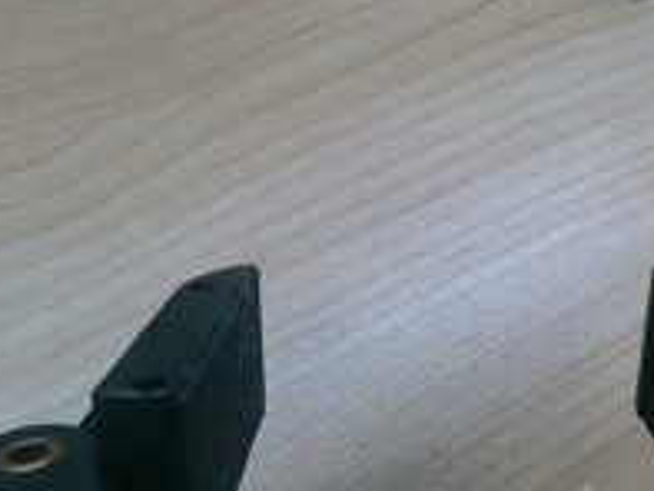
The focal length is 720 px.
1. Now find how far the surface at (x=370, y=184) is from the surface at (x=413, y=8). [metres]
about 0.063 metres
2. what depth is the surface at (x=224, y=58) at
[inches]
about 7.5 inches
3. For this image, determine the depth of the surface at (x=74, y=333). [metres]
about 0.148 metres
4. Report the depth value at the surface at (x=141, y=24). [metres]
about 0.197 metres
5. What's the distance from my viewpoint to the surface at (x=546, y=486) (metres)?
about 0.130 metres
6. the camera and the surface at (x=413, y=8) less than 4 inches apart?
no
